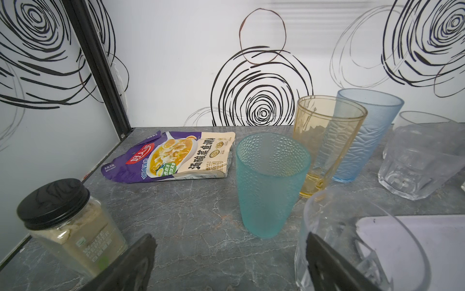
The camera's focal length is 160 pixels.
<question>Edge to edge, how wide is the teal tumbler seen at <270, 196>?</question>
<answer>2.7 in</answer>
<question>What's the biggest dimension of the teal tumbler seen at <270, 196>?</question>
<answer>4.8 in</answer>
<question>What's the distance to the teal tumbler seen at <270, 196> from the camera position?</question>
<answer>6.4 in</answer>
